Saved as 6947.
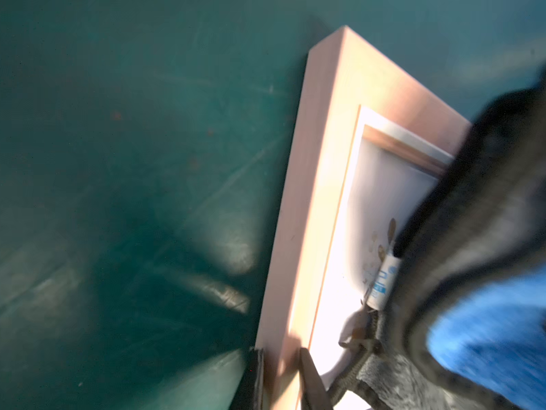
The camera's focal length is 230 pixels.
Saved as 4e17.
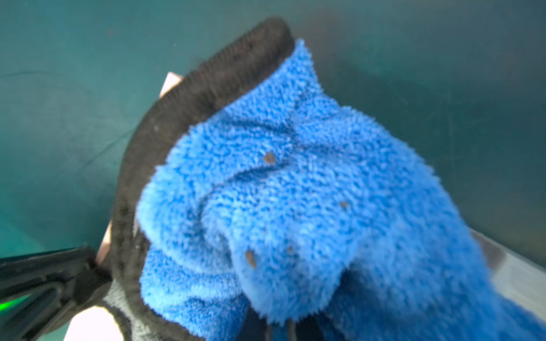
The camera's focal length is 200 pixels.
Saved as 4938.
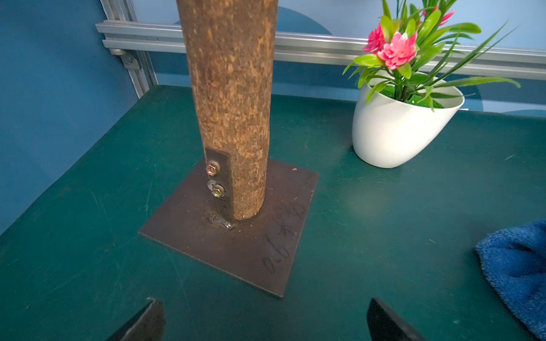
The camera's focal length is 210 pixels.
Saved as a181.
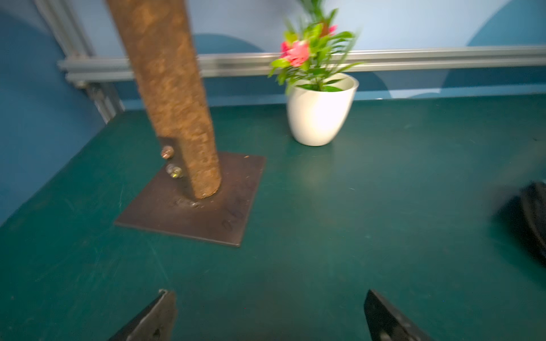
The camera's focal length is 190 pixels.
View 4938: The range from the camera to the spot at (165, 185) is 222 mm.
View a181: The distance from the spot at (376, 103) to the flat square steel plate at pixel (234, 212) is 357 mm.
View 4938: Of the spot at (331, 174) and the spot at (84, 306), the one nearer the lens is the spot at (84, 306).
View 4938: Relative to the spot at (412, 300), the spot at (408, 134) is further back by 59 mm.
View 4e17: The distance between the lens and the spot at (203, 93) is 61 mm.
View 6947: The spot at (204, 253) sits 84 mm from the camera.
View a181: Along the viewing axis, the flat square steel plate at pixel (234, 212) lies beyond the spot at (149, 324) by 143 mm.
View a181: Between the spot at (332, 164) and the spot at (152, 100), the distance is 213 mm.
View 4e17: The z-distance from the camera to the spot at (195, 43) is 100 mm.
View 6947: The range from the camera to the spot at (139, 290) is 77 mm.
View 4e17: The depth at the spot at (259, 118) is 65 mm.
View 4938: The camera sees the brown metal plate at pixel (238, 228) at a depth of 188 mm.
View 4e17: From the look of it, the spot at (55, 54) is 115 mm from the camera.
